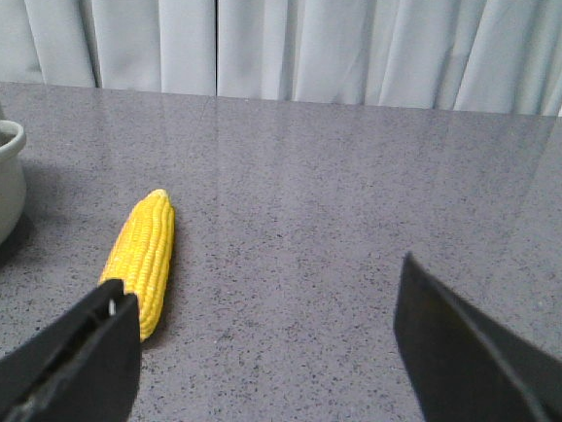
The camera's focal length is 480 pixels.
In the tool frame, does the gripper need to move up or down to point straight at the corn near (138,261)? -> Down
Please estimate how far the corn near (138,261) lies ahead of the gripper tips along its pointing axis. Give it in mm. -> 227 mm
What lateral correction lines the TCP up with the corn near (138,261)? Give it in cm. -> Left by 10 cm
